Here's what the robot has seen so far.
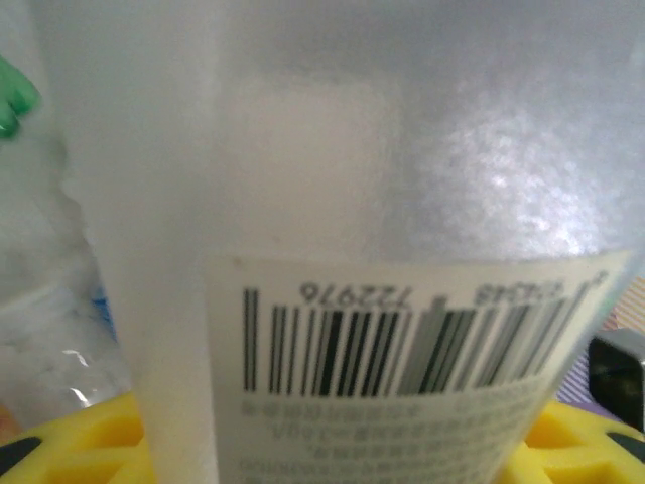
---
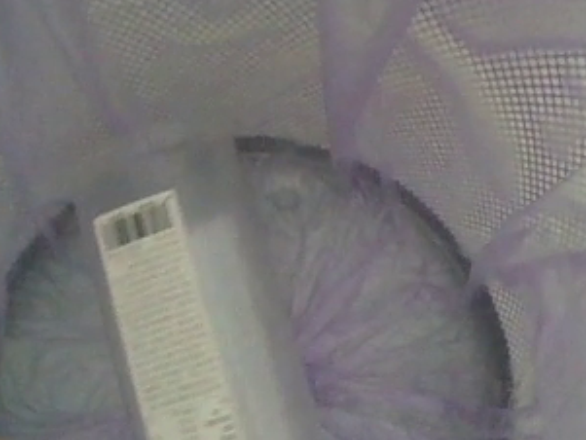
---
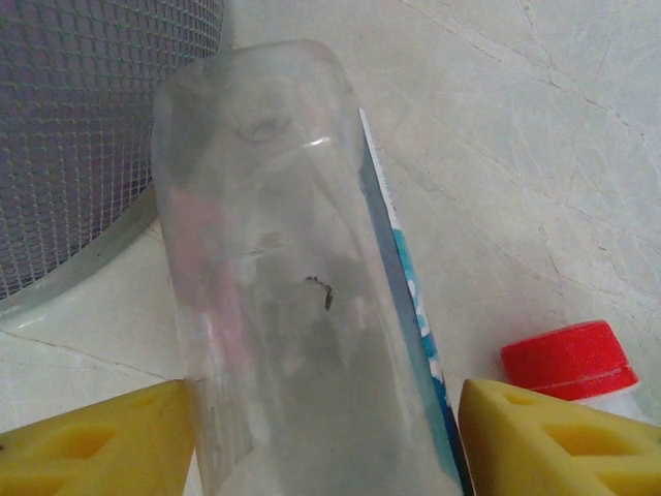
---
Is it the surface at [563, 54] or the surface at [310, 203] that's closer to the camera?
The surface at [310, 203]
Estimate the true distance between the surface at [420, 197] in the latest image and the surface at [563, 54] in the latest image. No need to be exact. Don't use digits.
Eighty-one millimetres
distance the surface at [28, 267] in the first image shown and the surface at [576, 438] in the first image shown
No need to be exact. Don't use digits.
Two hundred ninety-three millimetres
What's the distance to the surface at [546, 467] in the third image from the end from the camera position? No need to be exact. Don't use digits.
Fifty-six millimetres
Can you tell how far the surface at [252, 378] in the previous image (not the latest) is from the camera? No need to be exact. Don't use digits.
Two hundred sixty-seven millimetres
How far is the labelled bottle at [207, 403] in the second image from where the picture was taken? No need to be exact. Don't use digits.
Two hundred fifty-six millimetres
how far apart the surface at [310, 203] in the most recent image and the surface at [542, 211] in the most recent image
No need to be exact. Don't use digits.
Eighty millimetres
